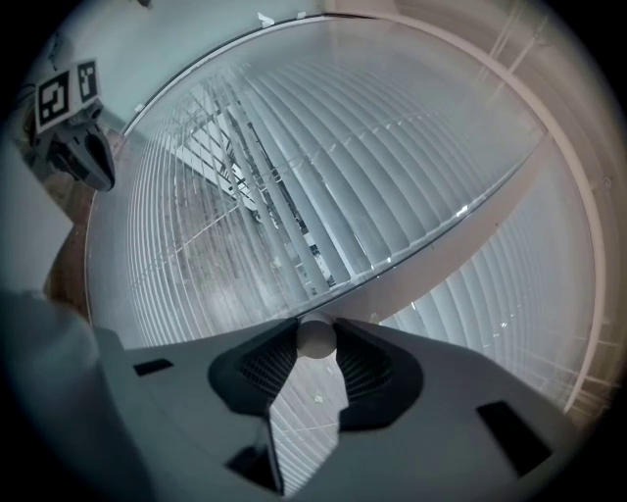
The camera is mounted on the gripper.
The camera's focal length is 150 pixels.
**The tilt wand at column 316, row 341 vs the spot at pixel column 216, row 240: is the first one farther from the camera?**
no

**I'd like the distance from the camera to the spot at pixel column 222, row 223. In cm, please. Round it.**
17 cm

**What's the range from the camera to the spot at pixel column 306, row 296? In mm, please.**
140 mm

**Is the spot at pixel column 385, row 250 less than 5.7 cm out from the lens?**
no

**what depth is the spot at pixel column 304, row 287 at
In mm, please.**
141 mm

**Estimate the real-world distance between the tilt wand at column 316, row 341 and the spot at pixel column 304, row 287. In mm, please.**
55 mm

